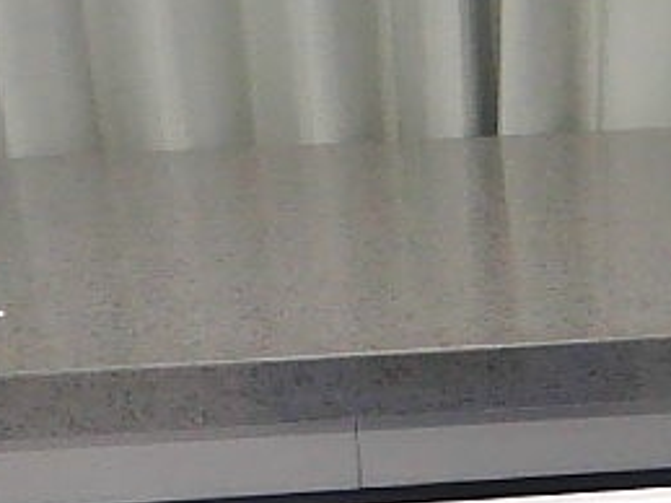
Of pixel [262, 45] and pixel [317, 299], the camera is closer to pixel [317, 299].
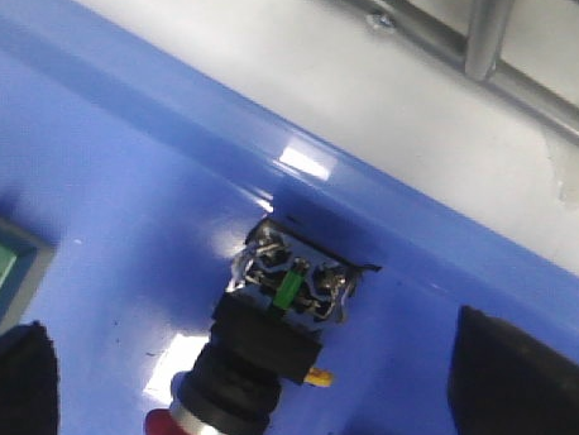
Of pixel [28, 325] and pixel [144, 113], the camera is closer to pixel [28, 325].
